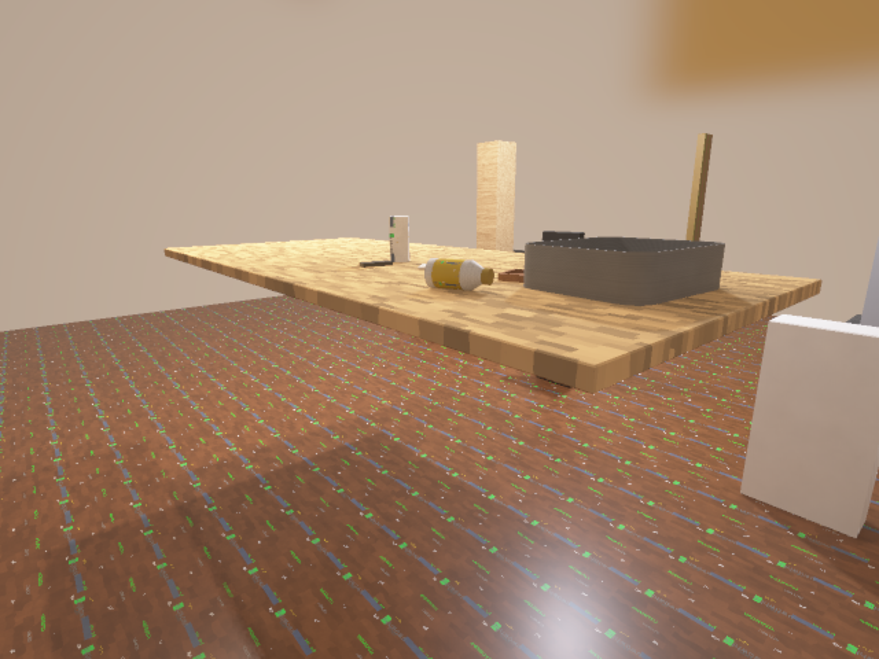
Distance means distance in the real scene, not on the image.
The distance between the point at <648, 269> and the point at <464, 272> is 295 mm.
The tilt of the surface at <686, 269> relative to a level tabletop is 90°.
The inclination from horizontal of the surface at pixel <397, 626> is 0°.
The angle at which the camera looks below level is 14°.
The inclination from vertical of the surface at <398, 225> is 0°.
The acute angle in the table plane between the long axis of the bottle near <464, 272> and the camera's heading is 61°.
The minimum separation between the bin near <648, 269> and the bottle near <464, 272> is 67 mm.
